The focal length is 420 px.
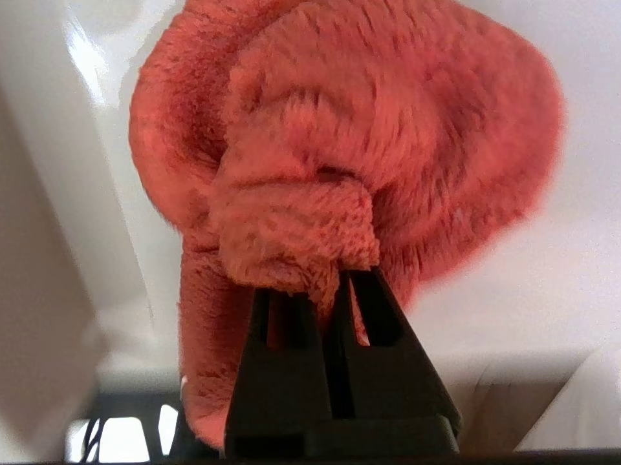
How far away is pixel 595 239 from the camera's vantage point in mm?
171

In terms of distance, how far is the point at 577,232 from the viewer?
16.9cm

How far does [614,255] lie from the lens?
176 mm

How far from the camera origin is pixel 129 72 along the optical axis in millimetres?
123

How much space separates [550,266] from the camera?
17.8 centimetres

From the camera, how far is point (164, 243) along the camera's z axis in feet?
0.515
